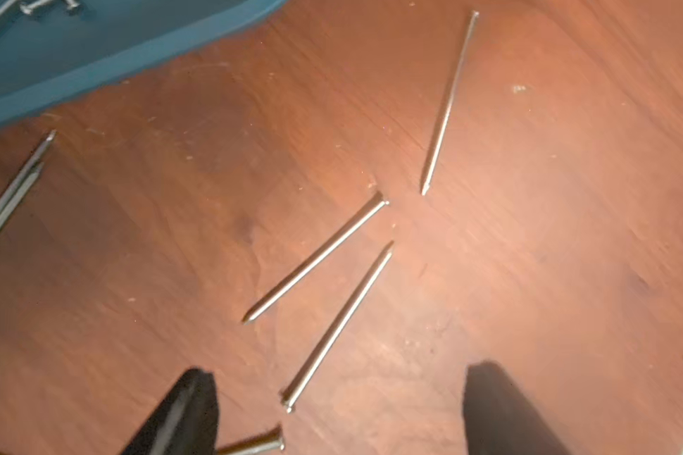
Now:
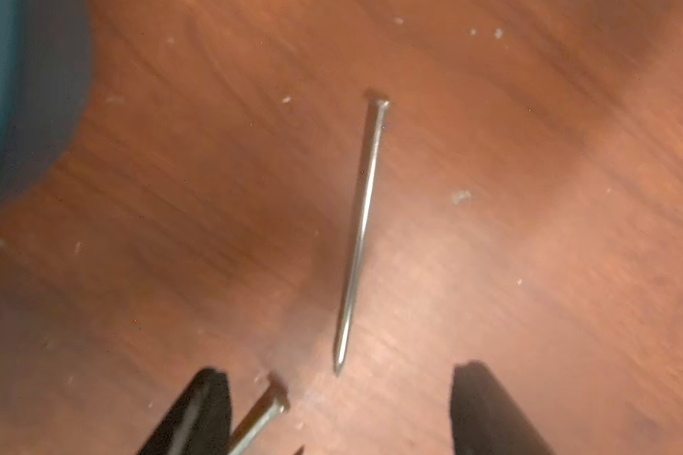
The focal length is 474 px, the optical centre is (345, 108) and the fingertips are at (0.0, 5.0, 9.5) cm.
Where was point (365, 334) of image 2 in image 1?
[445, 171]
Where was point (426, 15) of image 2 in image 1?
out of view
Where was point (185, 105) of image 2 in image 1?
out of view
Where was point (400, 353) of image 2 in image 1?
[467, 189]
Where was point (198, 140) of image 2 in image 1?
[354, 20]
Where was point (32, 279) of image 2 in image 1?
[240, 90]
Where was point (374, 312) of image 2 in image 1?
[452, 157]
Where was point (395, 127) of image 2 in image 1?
[480, 34]
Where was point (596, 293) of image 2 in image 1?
[607, 175]
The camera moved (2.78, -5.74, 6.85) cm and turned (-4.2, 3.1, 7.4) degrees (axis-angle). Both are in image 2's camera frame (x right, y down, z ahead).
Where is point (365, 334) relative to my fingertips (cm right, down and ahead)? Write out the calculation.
Same point in image 1: (445, 171)
Lens distortion: small
Without the rotation = (445, 171) rotated by (4.2, -3.1, -7.4) degrees = (423, 124)
Parallax in y = 124 − 334 = -210 px
Pixels from centre = 124 − 108 = 16 px
Depth = (focal length × move down − pixels from centre × move ahead) ÷ parallax = (474 × (-5.74) − 16 × 6.85) ÷ (-210) = (-2720.76 − 109.6) ÷ (-210) = -2830.36 ÷ (-210) = 13.5 cm
Right of the camera ≈ 0.6 cm
Down from the camera ≈ 6.0 cm
Offset = (right, down, depth) − fingertips = (0.6, 6.0, 13.5) − (0.0, 5.0, 9.5) = (0.6, 1.0, 4.0) cm
Would the fingertips close on that exact spot? no
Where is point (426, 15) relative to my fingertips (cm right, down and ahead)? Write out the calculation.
Same point in image 1: out of view, so can't triangulate
Depth by eye ≈ 13.9 cm
Right of the camera = (x − centre x) × depth ÷ focal length = (426 − 345) × 13.9 ÷ 474 = 2.4 cm
Down from the camera = (y − centre y) × depth ÷ focal length = (15 − 108) × 13.9 ÷ 474 = -2.7 cm
Offset = (right, down, depth) − fingertips = (2.4, -2.7, 13.9) − (0.0, 5.0, 9.5) = (2.4, -7.7, 4.4) cm
Would the fingertips close on that exact spot? no
